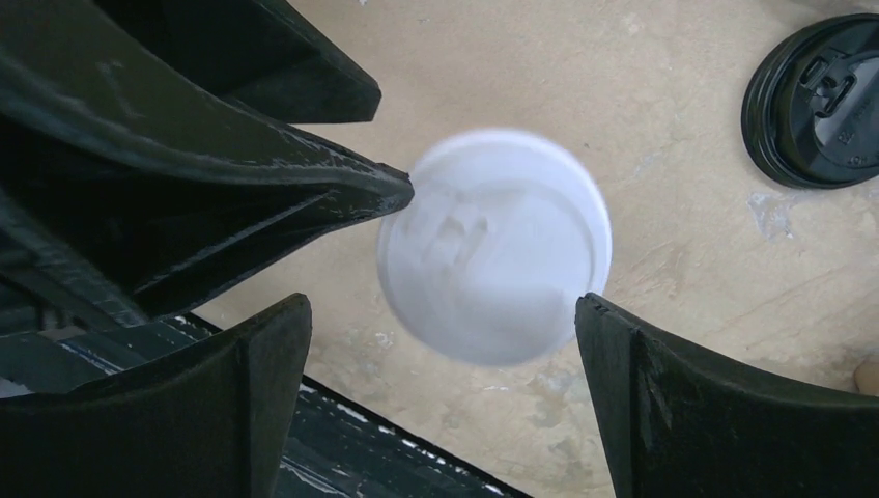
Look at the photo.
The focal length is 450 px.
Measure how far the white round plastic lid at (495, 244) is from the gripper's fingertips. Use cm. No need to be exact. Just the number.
3
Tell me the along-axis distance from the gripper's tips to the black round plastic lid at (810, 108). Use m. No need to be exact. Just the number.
0.12
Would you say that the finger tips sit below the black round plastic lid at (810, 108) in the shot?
yes
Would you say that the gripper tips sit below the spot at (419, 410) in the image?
no
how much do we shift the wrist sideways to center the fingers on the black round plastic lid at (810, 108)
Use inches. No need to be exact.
7 right
